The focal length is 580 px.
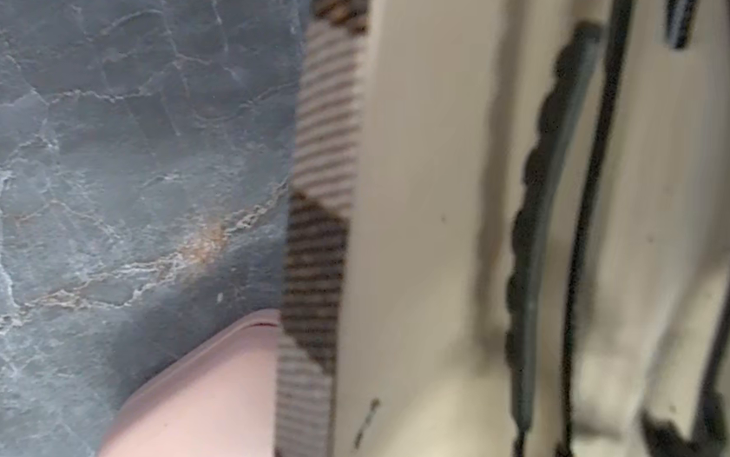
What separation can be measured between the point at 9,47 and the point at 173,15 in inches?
1.91

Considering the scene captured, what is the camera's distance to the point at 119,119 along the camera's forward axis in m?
0.161

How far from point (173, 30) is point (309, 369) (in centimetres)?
12.1

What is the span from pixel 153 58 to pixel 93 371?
92 millimetres

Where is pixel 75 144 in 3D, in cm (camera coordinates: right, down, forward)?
(-8.5, -2.3, 16.1)

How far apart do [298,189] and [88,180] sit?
12.0cm

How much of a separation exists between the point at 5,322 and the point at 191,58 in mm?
96

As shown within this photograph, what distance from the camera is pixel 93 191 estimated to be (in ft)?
0.536

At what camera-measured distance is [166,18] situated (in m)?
0.157

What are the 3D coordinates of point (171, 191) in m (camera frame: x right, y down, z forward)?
(-0.058, -0.010, 0.166)

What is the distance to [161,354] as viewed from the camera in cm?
17.4

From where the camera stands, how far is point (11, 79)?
0.155 meters

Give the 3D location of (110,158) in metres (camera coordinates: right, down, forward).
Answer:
(-0.075, -0.019, 0.162)

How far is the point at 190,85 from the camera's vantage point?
0.529 feet

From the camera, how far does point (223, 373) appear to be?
146 mm

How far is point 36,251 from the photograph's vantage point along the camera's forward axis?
0.540 ft

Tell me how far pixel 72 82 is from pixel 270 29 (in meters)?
0.059

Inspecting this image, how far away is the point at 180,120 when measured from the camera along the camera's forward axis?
0.533 ft

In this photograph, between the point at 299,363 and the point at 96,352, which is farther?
the point at 96,352
